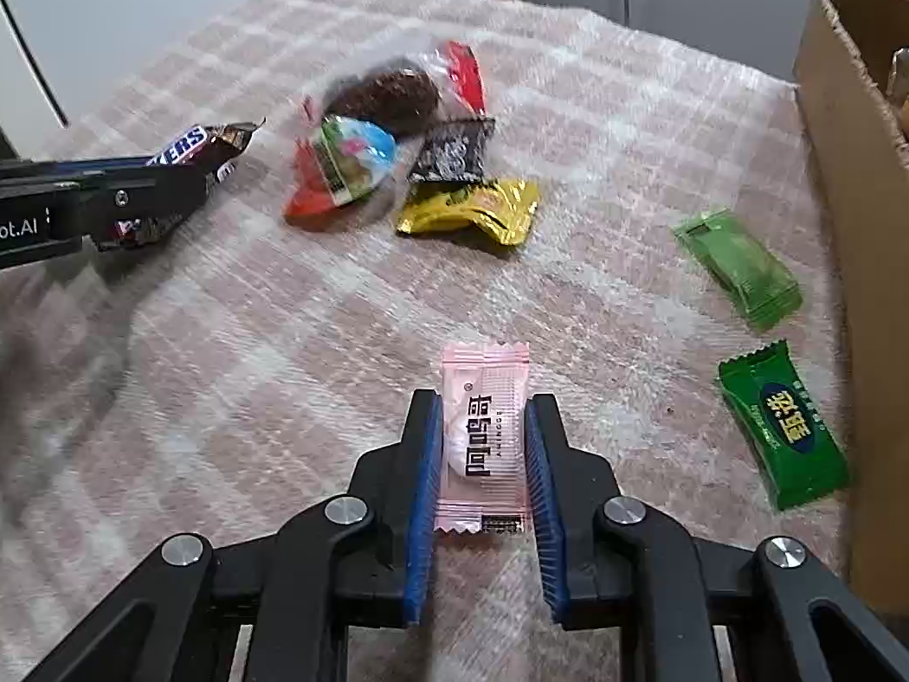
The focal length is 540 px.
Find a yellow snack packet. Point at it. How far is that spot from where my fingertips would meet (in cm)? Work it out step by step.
Where the fingertips would meet: at (481, 420), depth ≈ 12.9 cm
Yellow snack packet: at (499, 209), depth ≈ 16.8 cm
Forward = object depth - fingertip depth = 16.8 - 12.9 = 3.9 cm
Right of the fingertips ≈ 0.6 cm
Down from the fingertips ≈ -5.7 cm
Total distance = sqrt(forward^2 + right^2 + down^2) = sqrt(3.9^2 + 0.6^2 + (-5.7)^2) = 6.9 cm
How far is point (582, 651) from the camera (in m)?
0.094
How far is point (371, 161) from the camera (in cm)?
17.6
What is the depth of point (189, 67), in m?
0.270
